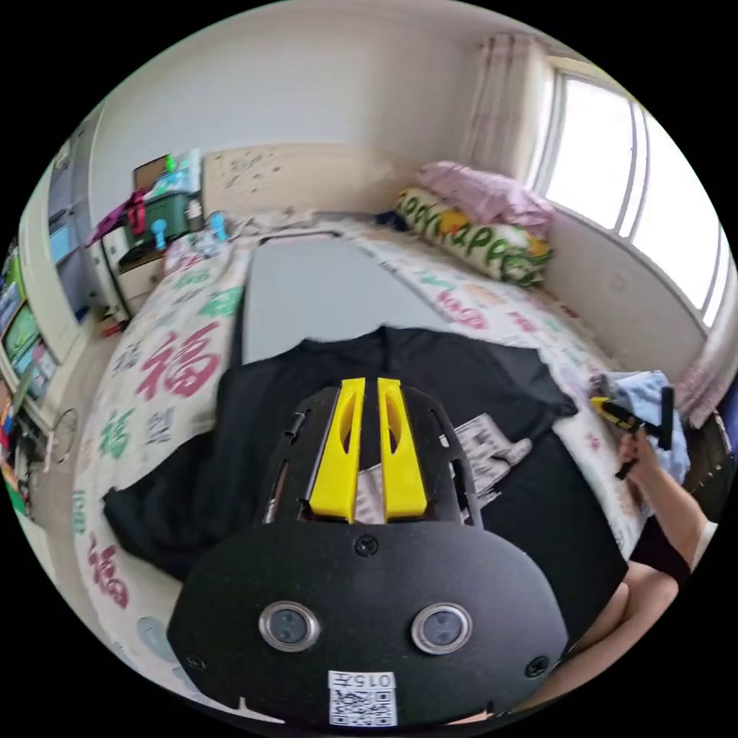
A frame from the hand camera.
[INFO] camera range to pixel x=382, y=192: 1436 millimetres
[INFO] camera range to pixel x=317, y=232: 1036 millimetres
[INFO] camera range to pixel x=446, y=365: 390 millimetres
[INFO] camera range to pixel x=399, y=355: 394 millimetres
